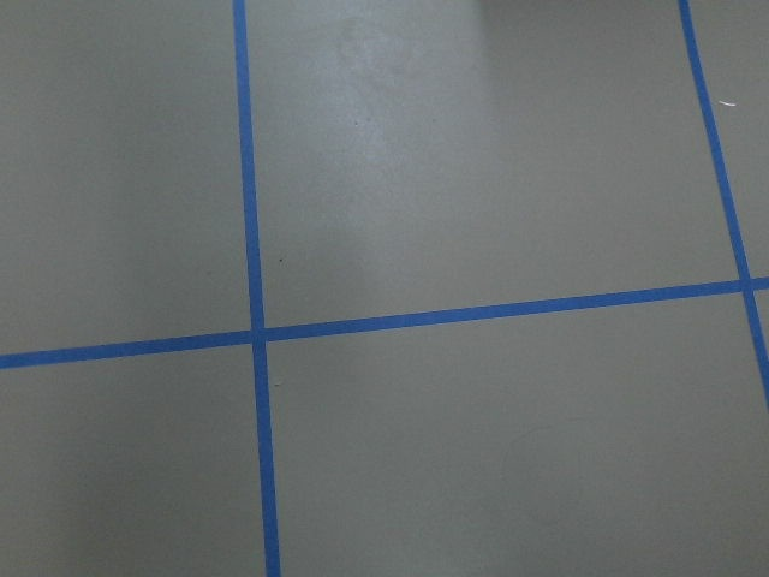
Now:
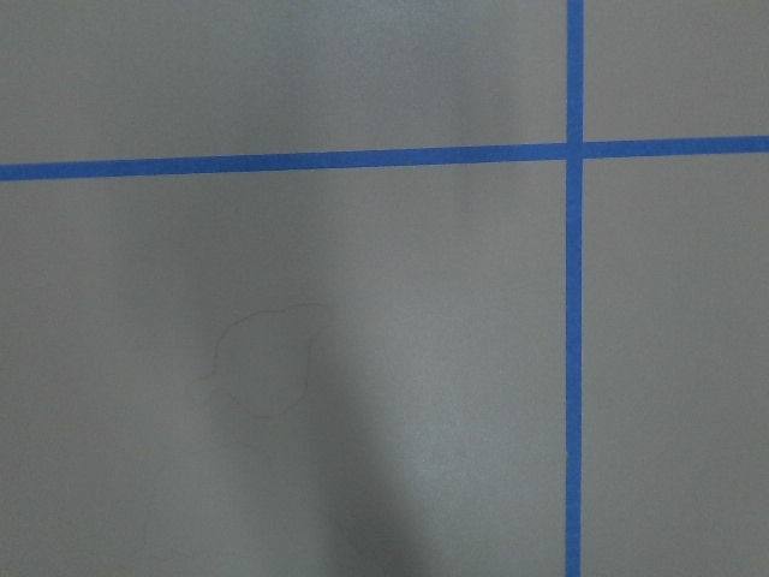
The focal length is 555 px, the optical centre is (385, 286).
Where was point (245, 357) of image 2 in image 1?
[526, 470]
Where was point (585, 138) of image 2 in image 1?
[752, 276]
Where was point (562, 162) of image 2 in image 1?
[739, 294]
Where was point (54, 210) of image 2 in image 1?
[361, 357]
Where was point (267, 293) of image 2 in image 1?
[538, 413]
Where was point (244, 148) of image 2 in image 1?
[509, 298]
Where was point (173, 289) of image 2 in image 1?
[462, 415]
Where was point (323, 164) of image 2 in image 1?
[570, 306]
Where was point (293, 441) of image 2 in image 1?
[574, 544]
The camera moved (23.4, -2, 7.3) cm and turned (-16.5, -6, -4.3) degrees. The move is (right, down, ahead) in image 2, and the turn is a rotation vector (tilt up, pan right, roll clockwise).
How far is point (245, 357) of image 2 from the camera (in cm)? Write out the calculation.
In image 1: (526, 470)
Lens distortion: small
With the camera's turn undone = (526, 470) rotated by (16.5, 6, 4.3) degrees = (572, 319)
Shift in x = 572 − 245 = 327 px
Pixels from centre = 572 − 385 = 187 px
Depth = (focal length × move right − pixels from centre × move ahead) ÷ shift = (555 × 23.4 − 187 × 7.3) ÷ 327 = (12987 − 1365.1) ÷ 327 = 11621.9 ÷ 327 = 35.5 cm
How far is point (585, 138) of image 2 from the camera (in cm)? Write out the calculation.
In image 1: (752, 276)
Lens distortion: small
With the camera's turn undone = (752, 276) rotated by (16.5, 6, 4.3) degrees = (867, 137)
Shift in x = 867 − 585 = 282 px
Pixels from centre = 867 − 385 = 482 px
Depth = (focal length × move right − pixels from centre × move ahead) ÷ shift = (555 × 23.4 − 482 × 7.3) ÷ 282 = (12987 − 3518.6) ÷ 282 = 9468.4 ÷ 282 = 33.6 cm
